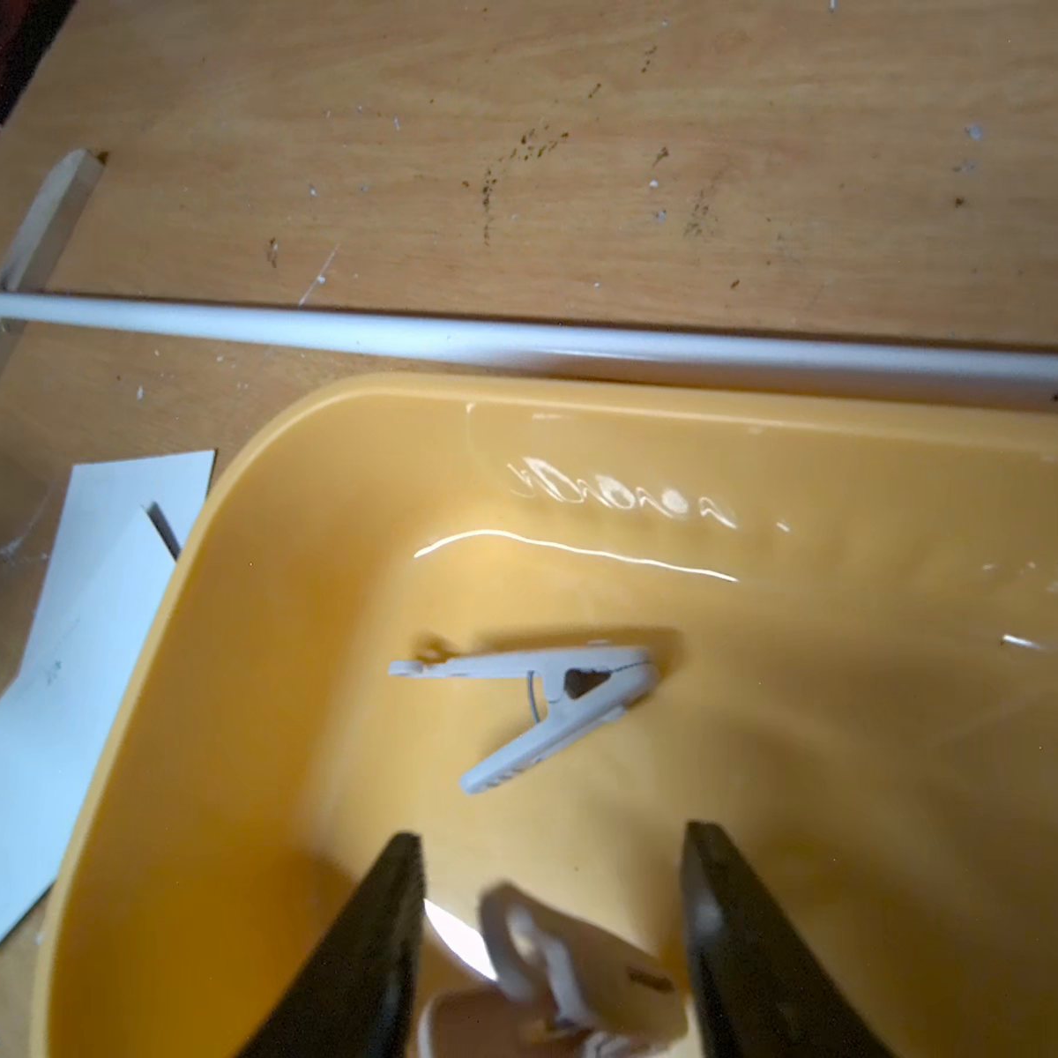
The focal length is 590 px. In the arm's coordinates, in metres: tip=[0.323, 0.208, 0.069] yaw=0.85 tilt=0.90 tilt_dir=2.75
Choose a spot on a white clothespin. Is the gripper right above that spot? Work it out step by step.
White clothespin: at (599, 677)
Spot straight below the gripper: (633, 832)
Error right in the picture ~ -0.006 m
Error up in the picture ~ 0.034 m
Picture right, in the arm's axes = (cos(yaw), sin(yaw)) = (cos(0.85), sin(0.85)) = (0.660, 0.751)
Picture up, in the arm's axes = (-sin(yaw), cos(yaw)) = (-0.751, 0.660)
Move = error right * picture right + error up * picture up = -0.006 * (0.660, 0.751) + 0.034 * (-0.751, 0.660) = (-0.029, 0.018) m
New position = tip + move = (0.323, 0.208) + (-0.029, 0.018) = (0.294, 0.226) m
Distance to move = sqrt((-0.029)**2 + 0.018**2) = 0.034 m
Lined up (within 0.02 m)? 0.034 >= 0.02, so no
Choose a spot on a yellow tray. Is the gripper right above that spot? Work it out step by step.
Yellow tray: at (1010, 711)
Spot straight below the gripper: (633, 832)
Error right in the picture ~ 0.082 m
Error up in the picture ~ 0.025 m
Picture right, in the arm's axes = (cos(yaw), sin(yaw)) = (cos(0.85), sin(0.85)) = (0.660, 0.751)
Picture up, in the arm's axes = (-sin(yaw), cos(yaw)) = (-0.751, 0.660)
Move = error right * picture right + error up * picture up = 0.082 * (0.660, 0.751) + 0.025 * (-0.751, 0.660) = (0.035, 0.078) m
New position = tip + move = (0.323, 0.208) + (0.035, 0.078) = (0.358, 0.286) m
Distance to move = sqrt(0.035**2 + 0.078**2) = 0.085 m
Lined up (within 0.02 m)? 0.085 >= 0.02, so no
